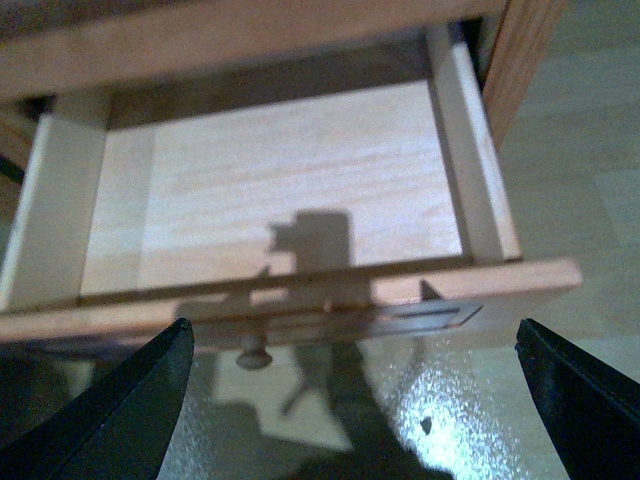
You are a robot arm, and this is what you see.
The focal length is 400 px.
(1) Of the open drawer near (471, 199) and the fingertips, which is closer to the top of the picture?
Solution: the open drawer near (471, 199)
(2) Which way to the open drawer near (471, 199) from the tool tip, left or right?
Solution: right
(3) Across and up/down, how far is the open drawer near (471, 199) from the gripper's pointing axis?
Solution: right by 10.3 cm and down by 4.8 cm
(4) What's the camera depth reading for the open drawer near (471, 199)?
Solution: 29.2 cm
